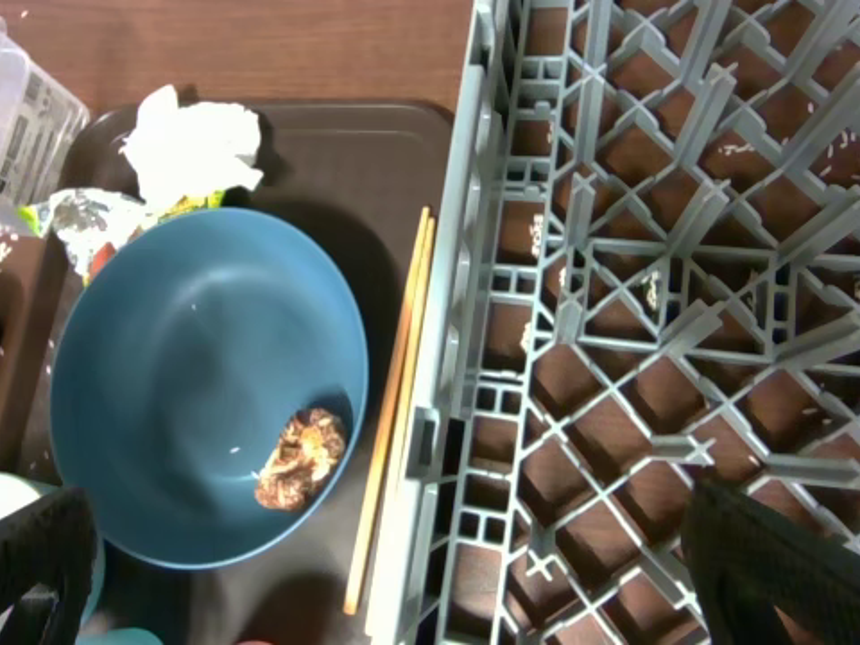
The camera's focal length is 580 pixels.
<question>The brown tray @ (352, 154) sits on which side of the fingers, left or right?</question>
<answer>left</answer>
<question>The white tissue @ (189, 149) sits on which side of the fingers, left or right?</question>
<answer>left</answer>
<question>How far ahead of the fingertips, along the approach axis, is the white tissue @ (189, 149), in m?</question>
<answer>about 0.332 meters</answer>
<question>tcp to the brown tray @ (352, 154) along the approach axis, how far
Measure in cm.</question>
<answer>about 32.3 centimeters</answer>
